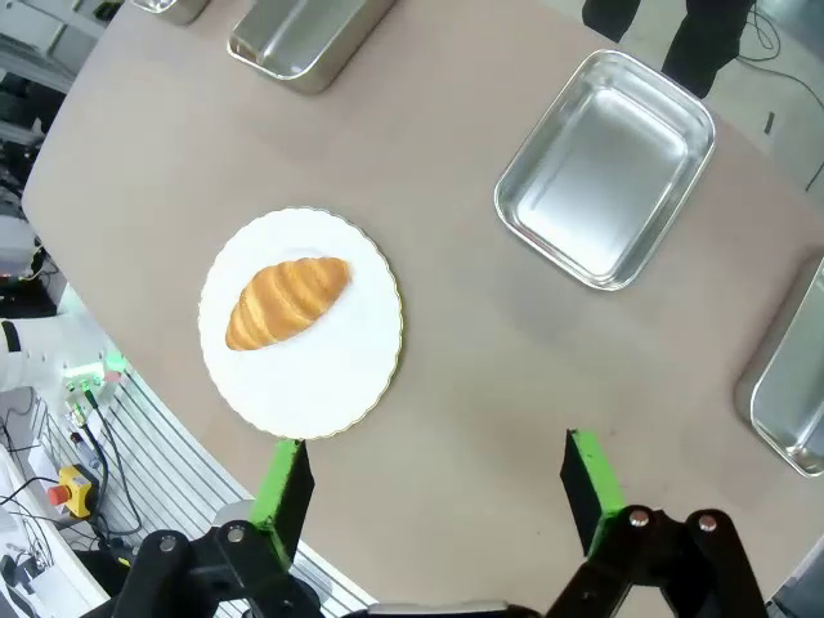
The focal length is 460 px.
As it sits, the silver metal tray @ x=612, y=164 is five centimetres tall.
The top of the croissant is three centimetres above the table.
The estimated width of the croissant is six centimetres.
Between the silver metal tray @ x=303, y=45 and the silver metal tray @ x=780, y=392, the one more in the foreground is the silver metal tray @ x=780, y=392.
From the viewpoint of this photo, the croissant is forty-one centimetres away.
